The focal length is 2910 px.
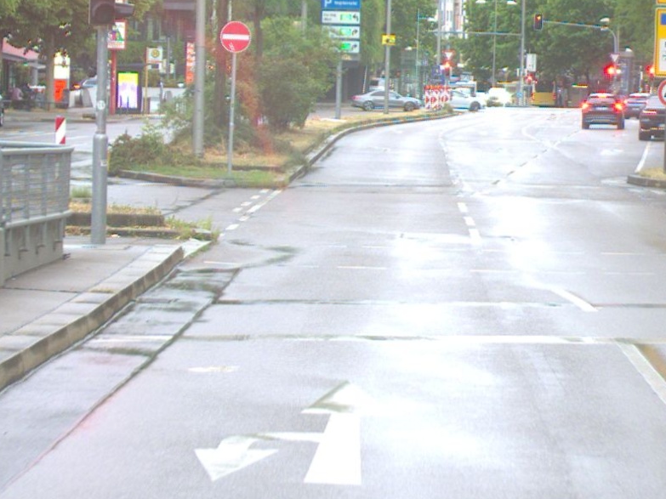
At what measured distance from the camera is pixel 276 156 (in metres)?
60.1

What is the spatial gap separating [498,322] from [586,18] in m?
37.9

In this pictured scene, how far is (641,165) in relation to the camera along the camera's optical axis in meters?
59.5

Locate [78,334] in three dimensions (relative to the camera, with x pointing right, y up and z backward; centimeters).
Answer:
(-173, -58, -1995)

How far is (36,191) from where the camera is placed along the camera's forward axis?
80.0 feet

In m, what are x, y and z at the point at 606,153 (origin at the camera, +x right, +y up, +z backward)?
(5.59, 1.95, -59.60)

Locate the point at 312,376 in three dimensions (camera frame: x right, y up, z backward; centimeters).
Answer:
(-12, -76, -1753)

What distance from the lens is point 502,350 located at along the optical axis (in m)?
19.6

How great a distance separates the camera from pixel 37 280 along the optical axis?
24.2 metres

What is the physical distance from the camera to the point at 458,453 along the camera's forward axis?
1407cm

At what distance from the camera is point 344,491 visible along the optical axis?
40.3 feet

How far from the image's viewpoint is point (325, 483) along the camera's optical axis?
12.8 meters

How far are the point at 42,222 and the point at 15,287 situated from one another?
159cm

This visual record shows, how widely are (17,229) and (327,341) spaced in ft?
13.8

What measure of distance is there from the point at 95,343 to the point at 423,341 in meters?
2.31

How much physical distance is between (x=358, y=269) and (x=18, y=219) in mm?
5992

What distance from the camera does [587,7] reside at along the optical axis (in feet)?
195

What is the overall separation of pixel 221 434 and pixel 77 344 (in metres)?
5.40
